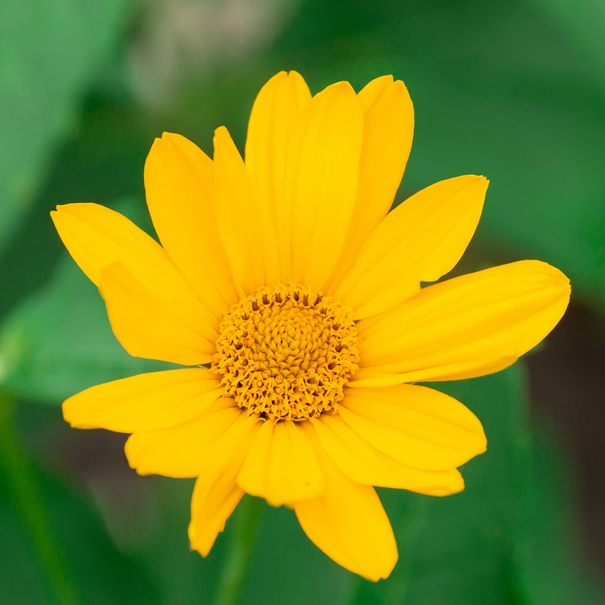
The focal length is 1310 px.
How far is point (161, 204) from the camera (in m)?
0.16
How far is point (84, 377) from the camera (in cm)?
18.0
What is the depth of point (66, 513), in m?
0.22
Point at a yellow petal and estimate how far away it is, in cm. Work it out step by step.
Position in the image: (379, 160)
Edge pixels: (329, 290), (397, 81)
Apparent size = sqrt((397 - 329)**2 + (290 - 81)**2) = 220 px
Real size ~ 2.7 cm
Depth = focal length * real size / apparent size = 1310 * 2.7 / 220 = 16.1 cm
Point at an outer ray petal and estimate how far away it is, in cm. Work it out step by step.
Position in the image: (465, 324)
Edge pixels: (349, 384), (569, 288)
Apparent size = sqrt((569 - 349)**2 + (384 - 288)**2) = 240 px
Real size ~ 2.9 cm
Depth = focal length * real size / apparent size = 1310 * 2.9 / 240 = 15.8 cm
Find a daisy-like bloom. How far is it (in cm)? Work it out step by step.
Position in the image: (302, 319)
Edge pixels: (262, 90), (357, 573)
Apparent size = sqrt((357 - 262)**2 + (573 - 90)**2) = 492 px
Real size ~ 6.0 cm
Depth = focal length * real size / apparent size = 1310 * 6.0 / 492 = 16.0 cm
